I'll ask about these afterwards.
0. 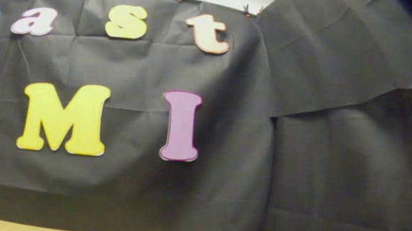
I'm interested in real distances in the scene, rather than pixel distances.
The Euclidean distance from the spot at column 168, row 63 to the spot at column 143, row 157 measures 48.6 centimetres.
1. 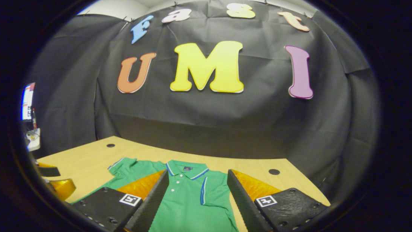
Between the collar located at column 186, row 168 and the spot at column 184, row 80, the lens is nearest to the collar located at column 186, row 168.
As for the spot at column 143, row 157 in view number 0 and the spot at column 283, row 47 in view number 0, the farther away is the spot at column 283, row 47 in view number 0.
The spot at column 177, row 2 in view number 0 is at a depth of 116.7 centimetres.
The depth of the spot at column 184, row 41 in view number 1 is 55.5 centimetres.
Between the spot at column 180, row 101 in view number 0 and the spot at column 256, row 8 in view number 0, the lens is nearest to the spot at column 180, row 101 in view number 0.
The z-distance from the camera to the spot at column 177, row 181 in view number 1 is 34.0 centimetres.
